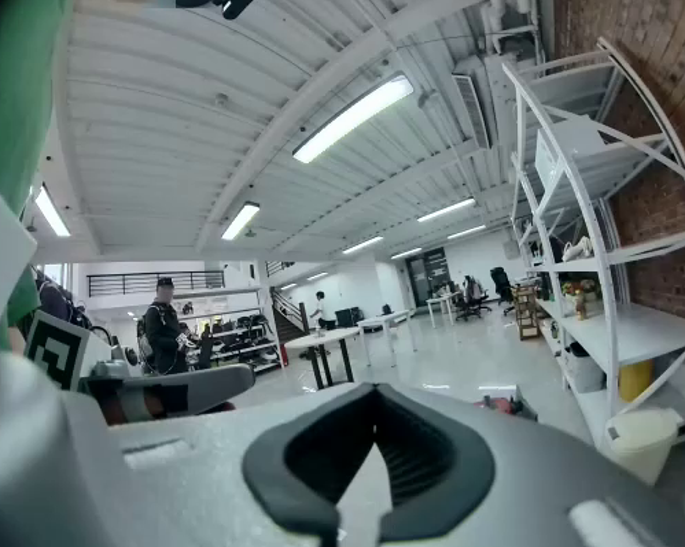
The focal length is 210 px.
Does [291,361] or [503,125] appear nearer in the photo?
[503,125]

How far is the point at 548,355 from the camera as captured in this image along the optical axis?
4.975 ft

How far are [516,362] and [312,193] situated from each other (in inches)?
144.77

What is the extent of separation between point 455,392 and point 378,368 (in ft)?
4.99

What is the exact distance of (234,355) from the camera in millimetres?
3747

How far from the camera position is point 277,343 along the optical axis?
446.0 cm

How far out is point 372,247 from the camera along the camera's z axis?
5.06m

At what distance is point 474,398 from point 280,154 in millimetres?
3246

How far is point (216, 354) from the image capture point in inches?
137.06

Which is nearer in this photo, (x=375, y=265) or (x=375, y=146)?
(x=375, y=146)

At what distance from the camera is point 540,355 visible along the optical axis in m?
1.61

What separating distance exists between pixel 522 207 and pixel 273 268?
18.069 feet

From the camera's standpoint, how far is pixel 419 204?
4.18m

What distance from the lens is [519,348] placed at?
79.12 inches

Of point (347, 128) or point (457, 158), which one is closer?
point (347, 128)

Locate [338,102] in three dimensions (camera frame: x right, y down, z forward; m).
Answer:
(-0.092, -1.630, 1.670)

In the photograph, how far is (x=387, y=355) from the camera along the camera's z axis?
141.03 inches

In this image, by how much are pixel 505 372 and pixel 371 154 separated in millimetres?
3084

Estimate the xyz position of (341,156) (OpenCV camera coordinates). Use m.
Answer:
(-0.051, -1.505, 2.499)

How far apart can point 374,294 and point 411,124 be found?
3.58 m

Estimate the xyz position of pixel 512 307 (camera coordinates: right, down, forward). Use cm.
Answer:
(410.9, 82.5, 396.8)

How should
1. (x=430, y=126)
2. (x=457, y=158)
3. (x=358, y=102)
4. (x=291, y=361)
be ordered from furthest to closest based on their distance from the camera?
(x=291, y=361) > (x=457, y=158) > (x=430, y=126) > (x=358, y=102)

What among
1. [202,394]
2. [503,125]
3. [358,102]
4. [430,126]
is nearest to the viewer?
[202,394]
